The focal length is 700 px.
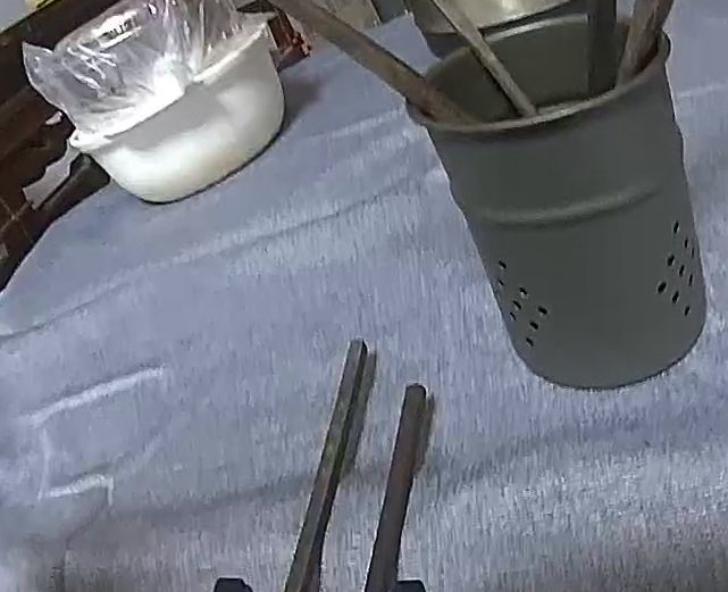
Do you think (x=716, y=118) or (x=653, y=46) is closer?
(x=653, y=46)

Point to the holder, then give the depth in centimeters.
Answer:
(579, 205), 17.8 centimeters

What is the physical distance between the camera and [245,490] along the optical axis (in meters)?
0.248

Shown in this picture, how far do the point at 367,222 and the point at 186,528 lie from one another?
0.618 ft

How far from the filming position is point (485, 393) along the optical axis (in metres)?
0.237

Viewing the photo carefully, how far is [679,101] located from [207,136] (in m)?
0.318

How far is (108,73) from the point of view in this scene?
459 millimetres

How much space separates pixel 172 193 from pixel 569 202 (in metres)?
0.401

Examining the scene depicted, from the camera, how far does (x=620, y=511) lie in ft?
0.590

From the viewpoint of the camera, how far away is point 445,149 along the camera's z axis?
19.0 cm

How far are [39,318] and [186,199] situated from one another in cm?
14.5

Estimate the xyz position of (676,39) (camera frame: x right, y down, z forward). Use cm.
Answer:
(20.6, -17.7, 41.1)

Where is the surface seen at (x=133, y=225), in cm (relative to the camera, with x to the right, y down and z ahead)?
(-17.9, -5.9, 53.0)

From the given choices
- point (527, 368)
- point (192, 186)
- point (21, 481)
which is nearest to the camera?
point (527, 368)

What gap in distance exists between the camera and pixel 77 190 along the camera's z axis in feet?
2.286

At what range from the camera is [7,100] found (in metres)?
0.633

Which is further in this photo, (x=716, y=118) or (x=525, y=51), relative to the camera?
(x=716, y=118)

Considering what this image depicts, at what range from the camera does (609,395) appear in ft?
0.704
